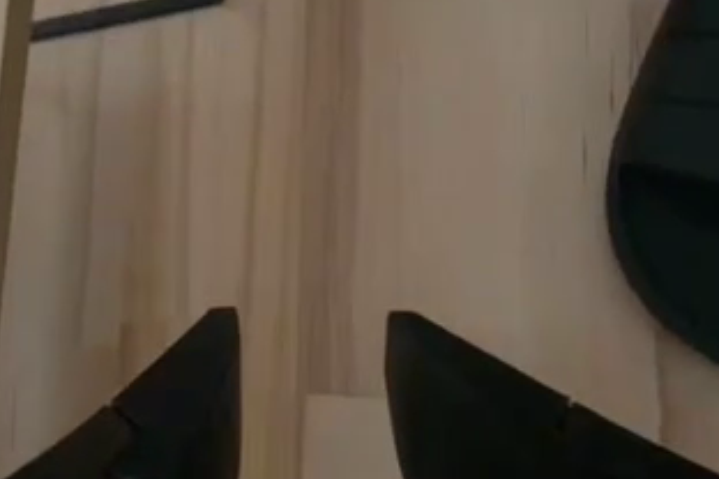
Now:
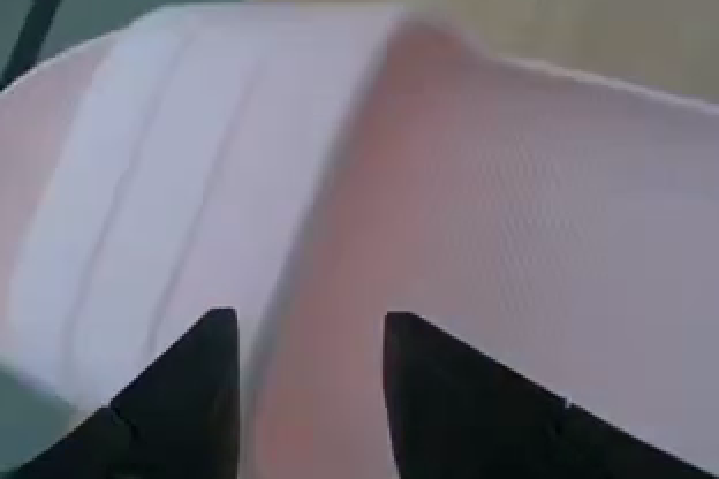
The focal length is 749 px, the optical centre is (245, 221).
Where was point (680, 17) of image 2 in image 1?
out of view
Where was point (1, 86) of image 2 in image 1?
out of view
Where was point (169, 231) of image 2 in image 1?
out of view
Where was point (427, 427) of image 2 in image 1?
on the gripper
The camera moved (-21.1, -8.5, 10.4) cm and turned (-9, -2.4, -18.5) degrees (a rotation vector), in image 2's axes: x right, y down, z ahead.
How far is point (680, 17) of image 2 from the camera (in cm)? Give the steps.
Same point in image 1: out of view, so can't triangulate
Depth by eye ~ 15.7 cm
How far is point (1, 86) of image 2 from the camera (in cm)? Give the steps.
Same point in image 1: out of view, so can't triangulate
Depth by eye ~ 157.7 cm
